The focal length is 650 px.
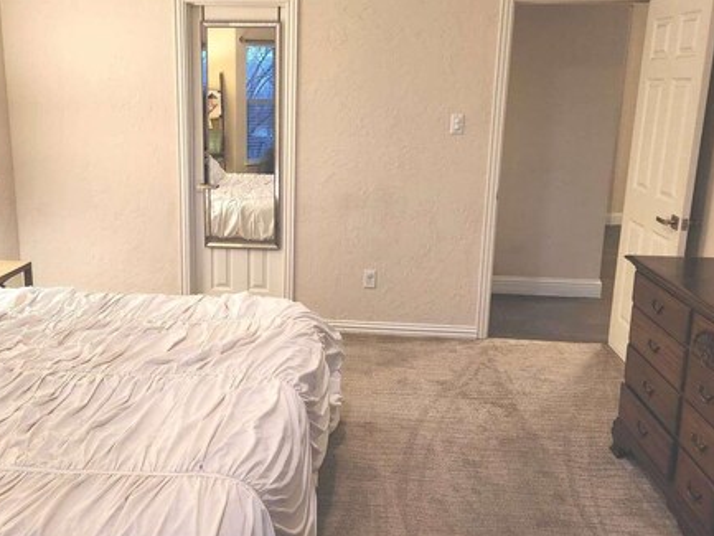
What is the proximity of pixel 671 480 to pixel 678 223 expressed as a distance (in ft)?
4.27

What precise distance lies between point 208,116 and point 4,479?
285 centimetres

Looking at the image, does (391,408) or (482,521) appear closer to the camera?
(482,521)

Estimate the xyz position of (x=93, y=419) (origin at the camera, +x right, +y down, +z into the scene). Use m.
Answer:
(-0.73, 0.42, 1.77)

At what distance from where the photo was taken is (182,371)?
6.85 ft

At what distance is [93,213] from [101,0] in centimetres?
131

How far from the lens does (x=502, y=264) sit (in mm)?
5179

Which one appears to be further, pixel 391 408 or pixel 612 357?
pixel 612 357

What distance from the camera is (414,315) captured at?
416cm

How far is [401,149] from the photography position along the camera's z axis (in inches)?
154

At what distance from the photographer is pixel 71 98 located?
3842 millimetres

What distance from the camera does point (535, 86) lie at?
15.9ft

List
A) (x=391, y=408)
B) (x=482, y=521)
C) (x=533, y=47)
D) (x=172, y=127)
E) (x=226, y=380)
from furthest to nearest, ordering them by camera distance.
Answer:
(x=533, y=47), (x=172, y=127), (x=391, y=408), (x=482, y=521), (x=226, y=380)

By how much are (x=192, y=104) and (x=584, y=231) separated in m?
3.06

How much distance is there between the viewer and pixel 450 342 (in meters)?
4.11

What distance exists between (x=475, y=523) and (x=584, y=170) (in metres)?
3.28

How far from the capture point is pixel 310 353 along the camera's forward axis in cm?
234

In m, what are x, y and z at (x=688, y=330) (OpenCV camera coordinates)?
(1.13, 0.21, 2.37)

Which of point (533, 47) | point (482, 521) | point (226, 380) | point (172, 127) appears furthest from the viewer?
point (533, 47)

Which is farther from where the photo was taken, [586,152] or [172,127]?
[586,152]

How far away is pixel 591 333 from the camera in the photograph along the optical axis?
441cm

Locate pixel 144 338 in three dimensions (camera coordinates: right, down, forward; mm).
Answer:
(-777, 259, 2321)

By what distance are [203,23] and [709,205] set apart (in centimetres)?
290
